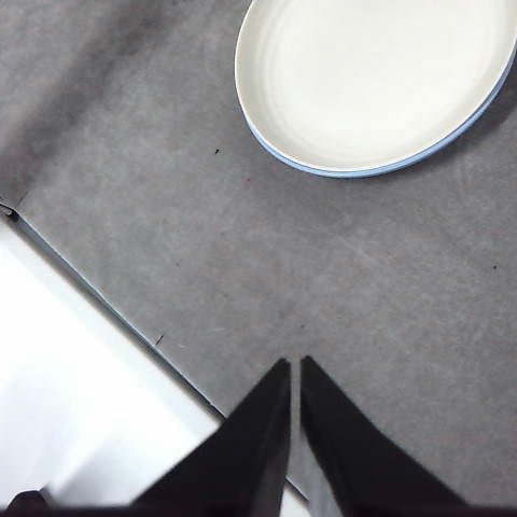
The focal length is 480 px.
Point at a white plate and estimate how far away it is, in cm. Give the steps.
Location: (375, 78)
Edge pixels: (236, 88), (499, 88)
Span in pixels = 499 - 236 = 263 px
Real span ≈ 18.7 cm
Distance = focal length × real span / span in pixels = 480 × 18.7 / 263 = 34.1 cm
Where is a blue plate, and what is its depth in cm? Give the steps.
Location: (307, 165)
Edge pixels: (236, 88), (500, 88)
Span in pixels = 500 - 236 = 264 px
Real span ≈ 18.7 cm
Distance = focal length × real span / span in pixels = 480 × 18.7 / 264 = 34.0 cm
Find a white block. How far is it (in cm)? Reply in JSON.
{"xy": [36, 367], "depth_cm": 39.7}
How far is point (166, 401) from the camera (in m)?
0.35
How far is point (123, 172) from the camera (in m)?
0.43
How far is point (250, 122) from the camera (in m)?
0.36
